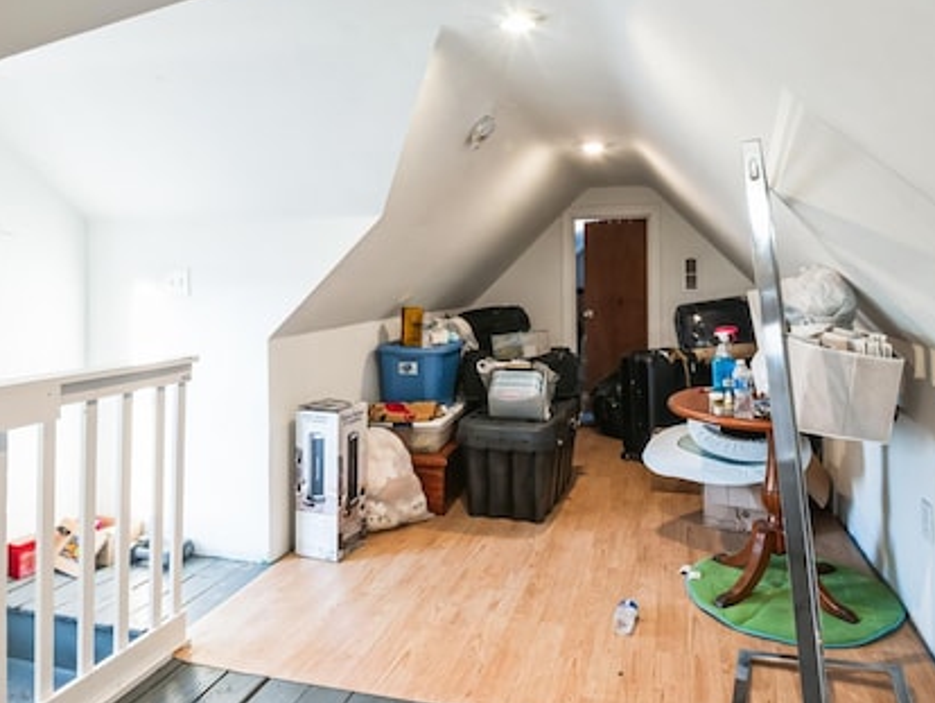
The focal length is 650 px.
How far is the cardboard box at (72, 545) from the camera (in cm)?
297.7
